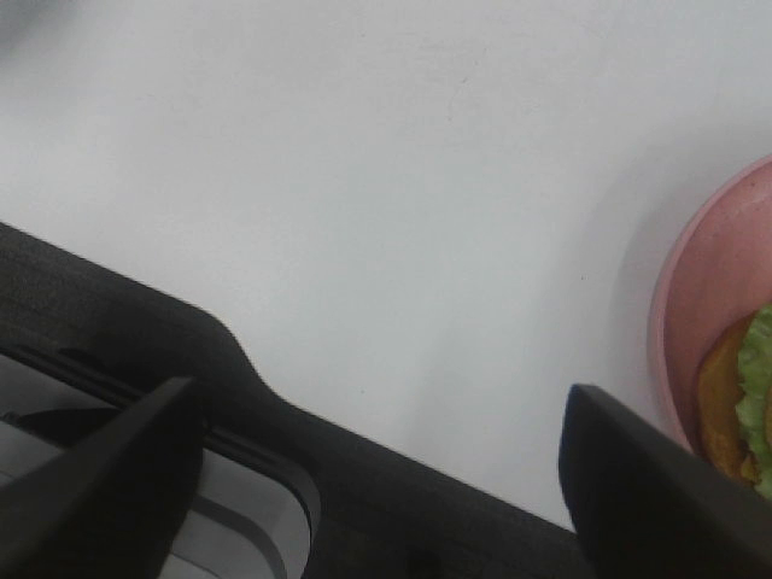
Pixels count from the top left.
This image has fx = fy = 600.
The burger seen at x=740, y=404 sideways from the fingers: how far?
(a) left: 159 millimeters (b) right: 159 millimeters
b
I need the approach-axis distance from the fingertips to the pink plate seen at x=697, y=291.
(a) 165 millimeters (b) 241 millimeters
a
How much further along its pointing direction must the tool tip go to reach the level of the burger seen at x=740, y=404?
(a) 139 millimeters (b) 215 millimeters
a
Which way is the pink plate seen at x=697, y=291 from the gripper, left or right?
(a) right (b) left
a
